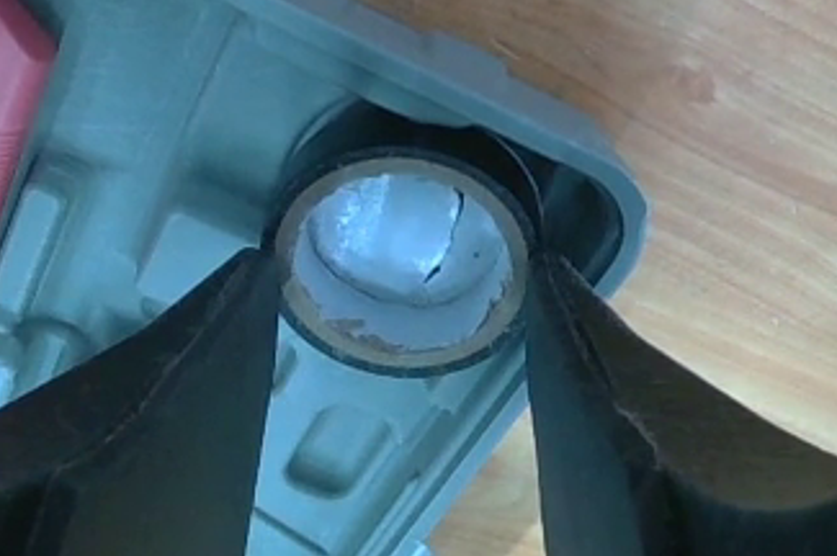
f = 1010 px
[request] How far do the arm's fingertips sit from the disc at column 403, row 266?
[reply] About 0.009 m straight-line.
